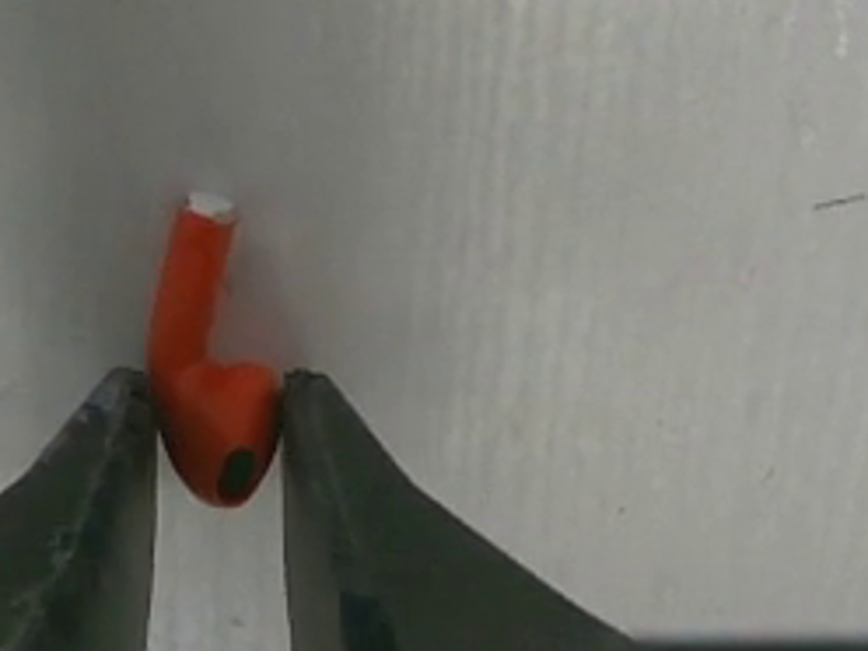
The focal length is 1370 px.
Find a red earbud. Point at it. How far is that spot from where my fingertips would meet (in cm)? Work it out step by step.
Where the fingertips would meet: at (219, 399), depth ≈ 14.9 cm
Red earbud: at (215, 404), depth ≈ 14.5 cm
Forward = object depth - fingertip depth = 14.5 - 14.9 = -0.4 cm
Right of the fingertips ≈ 0.0 cm
Down from the fingertips ≈ 0.0 cm
Straight-line distance = √(forward² + right² + down²) = √((-0.4)² + 0.0² + 0.0²) = 0.4 cm
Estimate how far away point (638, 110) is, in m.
0.141
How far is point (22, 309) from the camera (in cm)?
14.8
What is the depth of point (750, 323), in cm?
15.0
